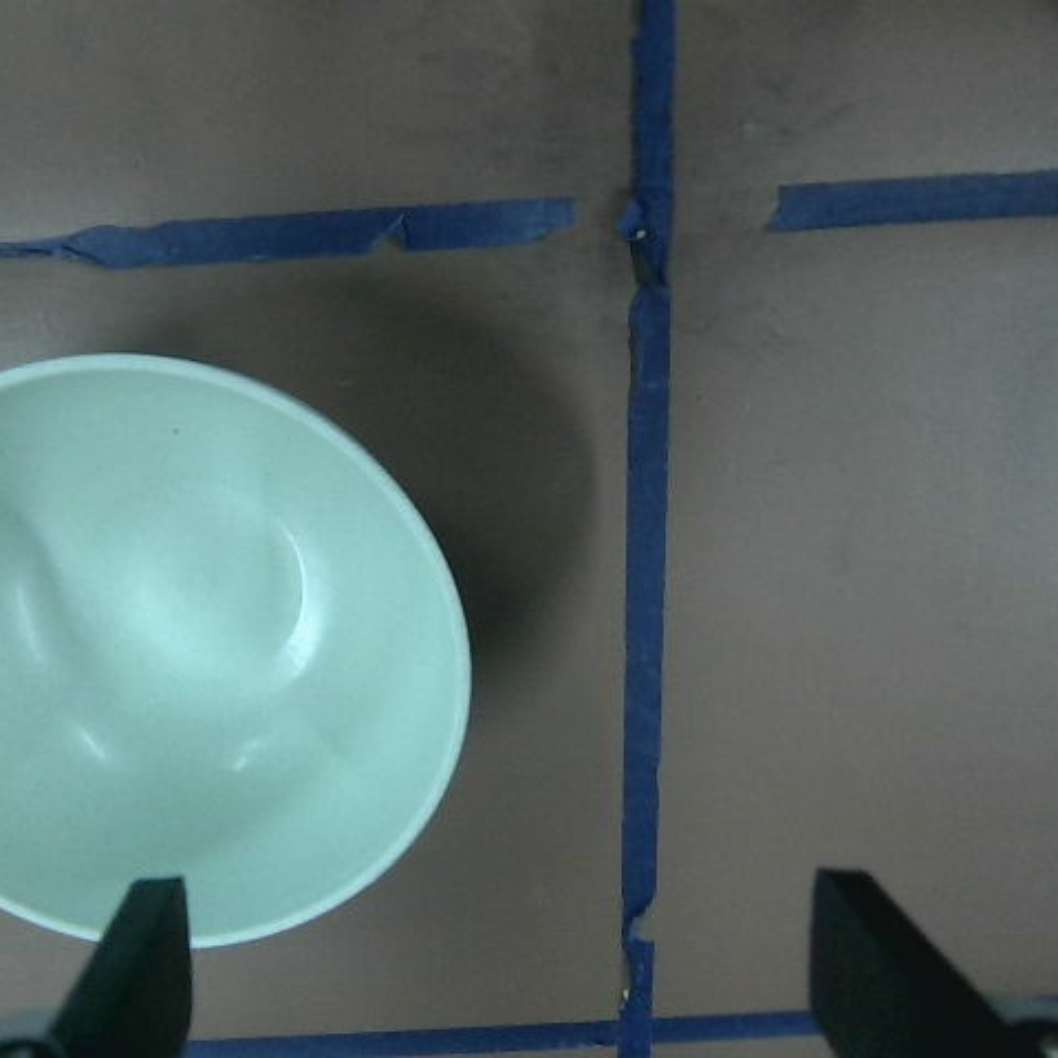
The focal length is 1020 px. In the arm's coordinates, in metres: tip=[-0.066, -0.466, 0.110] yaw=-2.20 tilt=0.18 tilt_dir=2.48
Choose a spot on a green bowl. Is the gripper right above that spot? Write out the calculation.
Green bowl: pixel (137, 627)
Where the gripper would land: (468, 636)
Error right in the picture ≈ -0.085 m
Error up in the picture ≈ 0.005 m
Picture right, in the arm's axes = (cos(yaw), sin(yaw)) = (cos(-2.20), sin(-2.20)) = (-0.589, -0.808)
Picture up, in the arm's axes = (-sin(yaw), cos(yaw)) = (0.808, -0.589)
Move = error right × picture right + error up × picture up = -0.085 × (-0.589, -0.808) + 0.005 × (0.808, -0.589) = (0.054, 0.066) m
Target = tip + move = (-0.066, -0.466) + (0.054, 0.066) = (-0.012, -0.400) m
Distance to move = √(0.054² + 0.066²) = 0.085 m
Lined up (within 0.02 m)? 0.085 ≥ 0.02, so no
